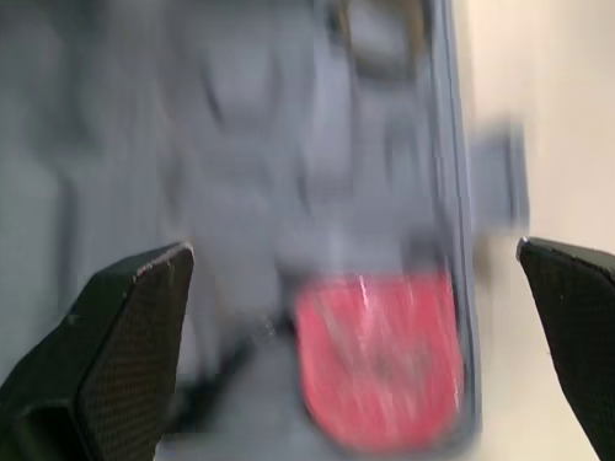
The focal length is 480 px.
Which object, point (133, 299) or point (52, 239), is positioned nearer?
point (133, 299)

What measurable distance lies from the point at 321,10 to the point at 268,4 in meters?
0.021

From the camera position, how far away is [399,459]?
0.539 ft

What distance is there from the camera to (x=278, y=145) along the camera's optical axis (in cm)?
18.4

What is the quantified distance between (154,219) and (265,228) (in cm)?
3.9

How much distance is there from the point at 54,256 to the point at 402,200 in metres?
0.125

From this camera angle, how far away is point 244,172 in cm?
18.2

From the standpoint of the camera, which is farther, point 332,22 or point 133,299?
point 332,22

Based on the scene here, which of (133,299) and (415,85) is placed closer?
(133,299)

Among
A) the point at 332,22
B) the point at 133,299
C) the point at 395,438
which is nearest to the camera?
the point at 133,299

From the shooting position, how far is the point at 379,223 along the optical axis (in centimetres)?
18.3

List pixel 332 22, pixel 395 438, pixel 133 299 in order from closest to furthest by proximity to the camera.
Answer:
1. pixel 133 299
2. pixel 395 438
3. pixel 332 22

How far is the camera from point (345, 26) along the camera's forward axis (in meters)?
0.190

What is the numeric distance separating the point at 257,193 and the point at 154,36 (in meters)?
0.072

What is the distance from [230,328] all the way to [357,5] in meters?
0.135

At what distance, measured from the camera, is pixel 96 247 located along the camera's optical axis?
16.5cm

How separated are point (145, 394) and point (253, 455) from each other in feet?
0.346

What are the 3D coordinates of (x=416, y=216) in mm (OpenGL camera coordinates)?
(42, 5, -185)

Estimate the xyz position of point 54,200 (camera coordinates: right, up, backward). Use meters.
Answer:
(-0.087, 0.010, -0.167)

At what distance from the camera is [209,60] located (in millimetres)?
185

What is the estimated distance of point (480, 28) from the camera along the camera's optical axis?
208 mm

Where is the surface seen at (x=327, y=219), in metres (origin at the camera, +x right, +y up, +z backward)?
(0.008, 0.004, -0.181)

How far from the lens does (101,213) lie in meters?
0.166
